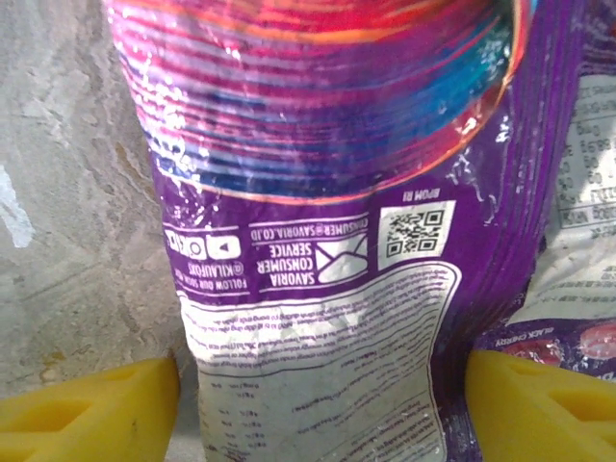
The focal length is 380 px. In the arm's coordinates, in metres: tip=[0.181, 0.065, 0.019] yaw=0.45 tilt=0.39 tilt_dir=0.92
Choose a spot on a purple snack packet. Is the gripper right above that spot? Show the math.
Purple snack packet: pixel (334, 317)
Spot straight below the gripper: (318, 373)
Error right in the image ≈ -0.005 m, ignoring height (the point only appears right of the landing spot because of the viewpoint)
Error up in the image ≈ 0.027 m
Image right, in the arm's axes = (cos(yaw), sin(yaw)) = (cos(0.45), sin(0.45)) = (0.900, 0.435)
Image up, in the arm's axes = (-sin(yaw), cos(yaw)) = (-0.435, 0.900)
Move = error right × image right + error up × image up = -0.005 × (0.900, 0.435) + 0.027 × (-0.435, 0.900) = (-0.016, 0.022) m
Goal = tip + move = (0.181, 0.065) + (-0.016, 0.022) = (0.165, 0.087) m
Distance to move = √((-0.016)² + 0.022²) = 0.027 m
Lined up (within 0.02 m)? 0.027 ≥ 0.02, so no
